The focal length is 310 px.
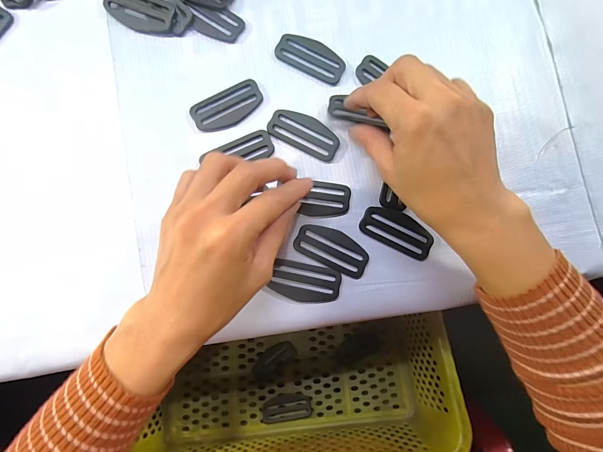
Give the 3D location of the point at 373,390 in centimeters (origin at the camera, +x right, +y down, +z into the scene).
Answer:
(9.0, 20.6, 38.7)

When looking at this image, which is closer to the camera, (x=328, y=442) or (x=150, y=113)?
(x=150, y=113)

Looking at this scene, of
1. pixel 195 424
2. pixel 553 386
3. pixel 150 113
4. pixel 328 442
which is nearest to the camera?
pixel 553 386

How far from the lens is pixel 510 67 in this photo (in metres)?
0.267

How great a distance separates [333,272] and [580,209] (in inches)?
8.29

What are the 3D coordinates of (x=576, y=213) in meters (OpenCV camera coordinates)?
(0.227, -0.010, 0.254)

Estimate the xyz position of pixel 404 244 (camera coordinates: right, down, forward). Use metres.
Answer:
(0.083, 0.015, 0.249)

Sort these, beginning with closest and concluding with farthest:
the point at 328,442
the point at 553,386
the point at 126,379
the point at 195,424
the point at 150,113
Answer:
the point at 126,379 → the point at 553,386 → the point at 150,113 → the point at 328,442 → the point at 195,424

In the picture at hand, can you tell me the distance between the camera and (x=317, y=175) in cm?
25.3

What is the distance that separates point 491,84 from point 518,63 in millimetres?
31

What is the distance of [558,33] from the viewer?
267 mm

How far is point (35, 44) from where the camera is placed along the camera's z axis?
271 mm

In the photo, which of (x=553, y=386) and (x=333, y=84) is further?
(x=333, y=84)

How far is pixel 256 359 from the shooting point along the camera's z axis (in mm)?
401

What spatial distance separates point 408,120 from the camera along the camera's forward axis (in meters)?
0.178

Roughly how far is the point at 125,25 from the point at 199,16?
0.063m

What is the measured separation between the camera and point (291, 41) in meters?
0.260

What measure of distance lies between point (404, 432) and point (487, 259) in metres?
0.263

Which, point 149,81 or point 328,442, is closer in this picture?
point 149,81

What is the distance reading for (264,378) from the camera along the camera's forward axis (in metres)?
0.391

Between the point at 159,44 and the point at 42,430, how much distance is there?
0.934 feet

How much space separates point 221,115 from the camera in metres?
0.253

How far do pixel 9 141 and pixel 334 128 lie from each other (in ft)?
1.010
